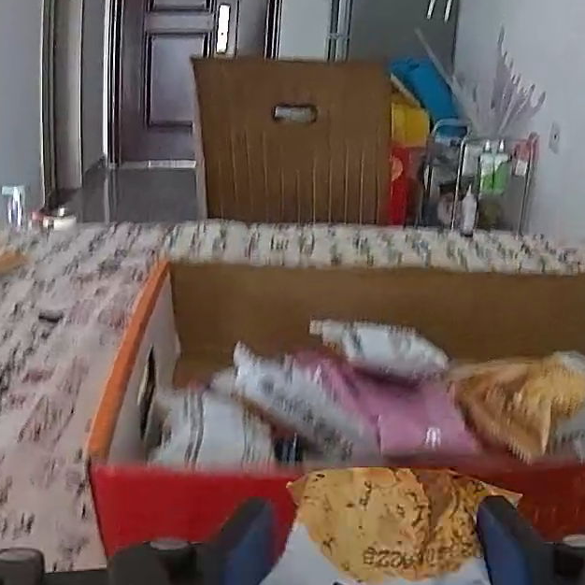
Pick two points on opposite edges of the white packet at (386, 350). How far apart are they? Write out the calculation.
Actual span ≈ 6.9 cm
Opposite edges: (320, 337), (449, 363)
Apparent span = √((449 - 320)² + (363 - 337)²) = 132 px
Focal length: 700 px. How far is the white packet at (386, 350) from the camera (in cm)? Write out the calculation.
Distance from the camera = focal length · actual span / apparent span = 700 · 6.9 / 132 = 36.6 cm
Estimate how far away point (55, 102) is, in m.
3.428
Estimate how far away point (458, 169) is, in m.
2.196
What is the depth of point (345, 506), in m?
0.135
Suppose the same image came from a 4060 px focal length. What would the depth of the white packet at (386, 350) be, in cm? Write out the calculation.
Distance from the camera = focal length · actual span / apparent span = 4060 · 6.9 / 132 = 212.2 cm
